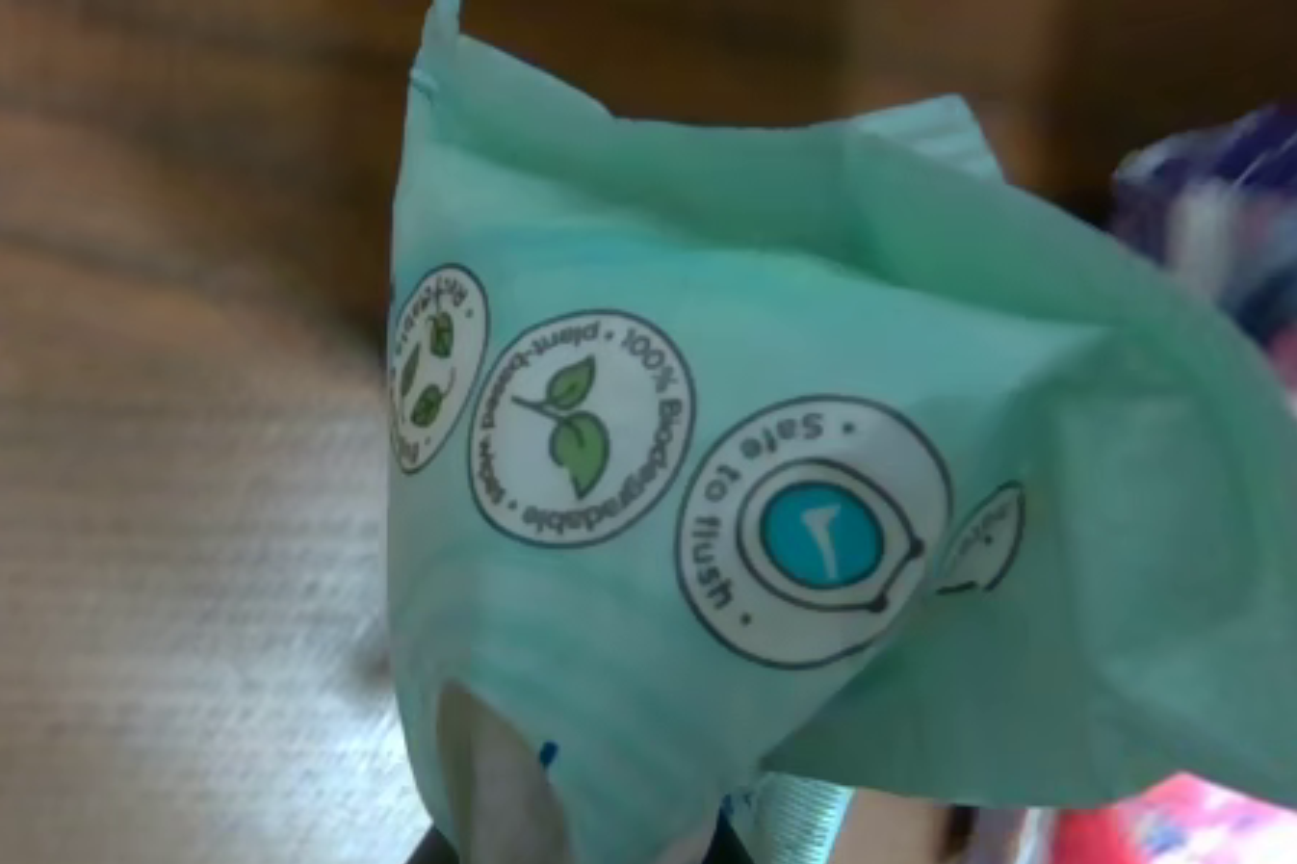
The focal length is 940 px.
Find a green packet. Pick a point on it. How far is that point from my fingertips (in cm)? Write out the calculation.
Where the fingertips would meet: at (561, 853), depth ≈ 9.5 cm
Green packet: at (873, 515), depth ≈ 7.5 cm
Ahead = object depth - fingertip depth = 7.5 - 9.5 = -2.0 cm
Right of the fingertips ≈ 2.5 cm
Down from the fingertips ≈ -3.4 cm
Total distance = √(ahead² + right² + down²) = √((-2.0)² + 2.5² + (-3.4)²) = 4.7 cm
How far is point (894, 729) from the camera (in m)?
0.10
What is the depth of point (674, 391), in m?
0.08
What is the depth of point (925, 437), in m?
0.07
